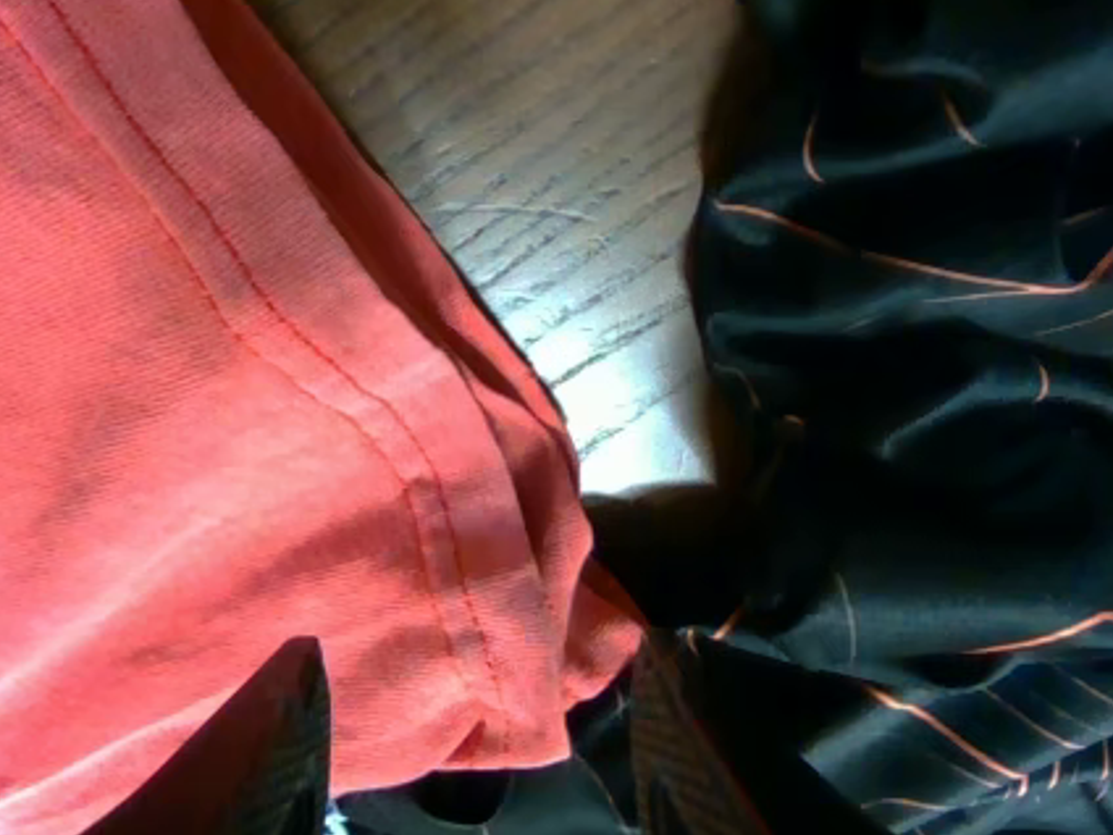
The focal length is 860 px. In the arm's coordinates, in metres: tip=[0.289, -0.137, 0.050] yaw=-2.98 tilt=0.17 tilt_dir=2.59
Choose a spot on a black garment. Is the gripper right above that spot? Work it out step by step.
Black garment: pixel (1011, 261)
Spot straight below the gripper: (436, 449)
Error right in the image ≈ 0.075 m
Error up in the image ≈ 0.036 m
Image right, in the arm's axes = (cos(yaw), sin(yaw)) = (cos(-2.98), sin(-2.98)) = (-0.987, -0.161)
Image up, in the arm's axes = (-sin(yaw), cos(yaw)) = (0.161, -0.987)
Move = error right * image right + error up * image up = 0.075 * (-0.987, -0.161) + 0.036 * (0.161, -0.987) = (-0.068, -0.048) m
New position = tip + move = (0.289, -0.137) + (-0.068, -0.048) = (0.221, -0.185) m
Length of the move = sqrt((-0.068)^2 + (-0.048)^2) = 0.083 m
Lined up (within 0.02 m)? 0.083 >= 0.02, so no
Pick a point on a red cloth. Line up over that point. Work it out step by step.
Red cloth: pixel (101, 421)
Spot straight below the gripper: (436, 449)
Error right in the image ≈ -0.053 m
Error up in the image ≈ 0.005 m
Image right, in the arm's axes = (cos(yaw), sin(yaw)) = (cos(-2.98), sin(-2.98)) = (-0.987, -0.161)
Image up, in the arm's axes = (-sin(yaw), cos(yaw)) = (0.161, -0.987)
Move = error right * image right + error up * image up = -0.053 * (-0.987, -0.161) + 0.005 * (0.161, -0.987) = (0.053, 0.004) m
New position = tip + move = (0.289, -0.137) + (0.053, 0.004) = (0.342, -0.133) m
Length of the move = sqrt(0.053^2 + 0.004^2) = 0.053 m
Lined up before the move (within 0.02 m)? 0.053 >= 0.02, so no
